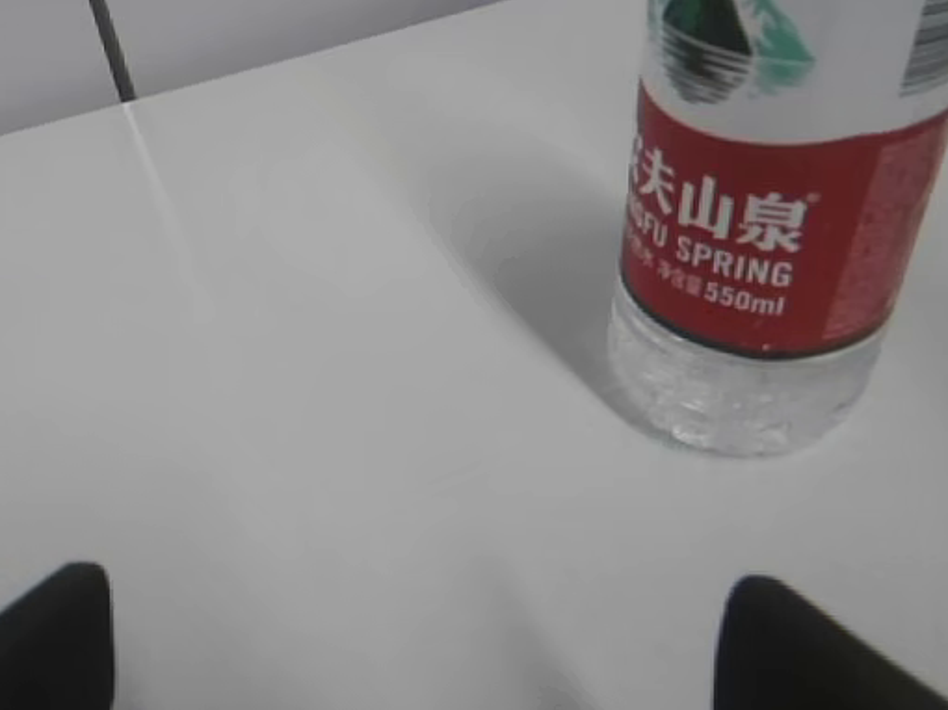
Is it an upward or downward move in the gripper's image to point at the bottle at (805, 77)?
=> up
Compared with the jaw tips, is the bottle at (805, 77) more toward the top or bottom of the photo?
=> top
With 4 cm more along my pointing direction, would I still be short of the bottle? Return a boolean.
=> true
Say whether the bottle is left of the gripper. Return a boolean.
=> false
